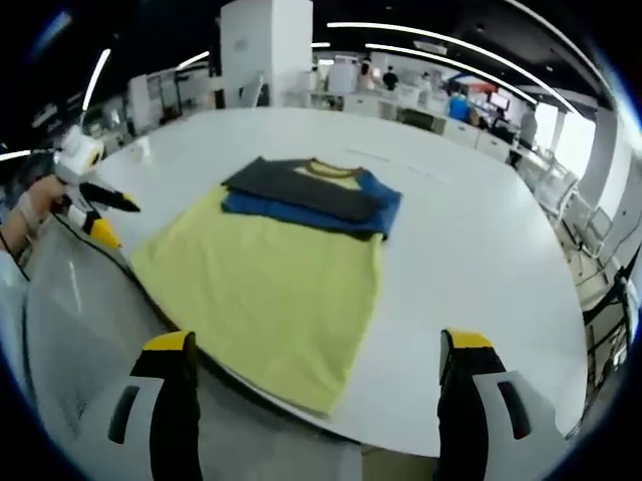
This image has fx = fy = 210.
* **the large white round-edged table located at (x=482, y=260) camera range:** 27.2 cm
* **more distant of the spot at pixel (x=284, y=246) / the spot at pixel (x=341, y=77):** The spot at pixel (x=341, y=77)
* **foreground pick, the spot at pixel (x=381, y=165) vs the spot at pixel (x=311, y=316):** The spot at pixel (x=311, y=316)
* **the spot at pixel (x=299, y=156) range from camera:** 52.5 cm
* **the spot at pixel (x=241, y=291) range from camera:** 23.4 cm
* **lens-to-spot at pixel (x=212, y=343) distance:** 18.5 cm
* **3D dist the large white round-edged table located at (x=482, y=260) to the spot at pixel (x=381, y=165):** 33.5 cm
